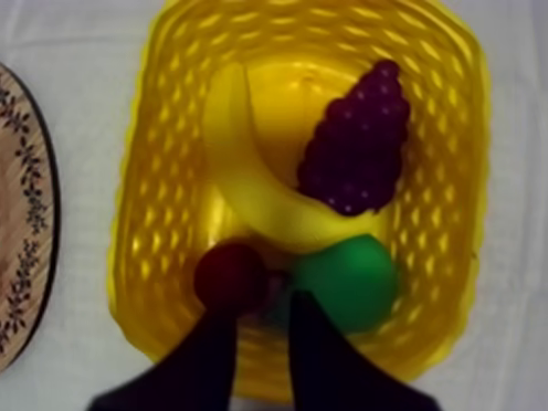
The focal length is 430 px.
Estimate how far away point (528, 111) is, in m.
0.31
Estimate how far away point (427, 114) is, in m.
0.26
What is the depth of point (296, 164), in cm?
30.2
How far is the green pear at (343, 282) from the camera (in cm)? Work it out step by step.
Actual span ≈ 6.4 cm
Edge pixels: (293, 278), (397, 287)
Apparent span = √((397 − 293)² + (287 − 278)²) = 104 px
Depth = focal length × actual span ÷ apparent span = 430 × 6.4 ÷ 104 = 26.5 cm
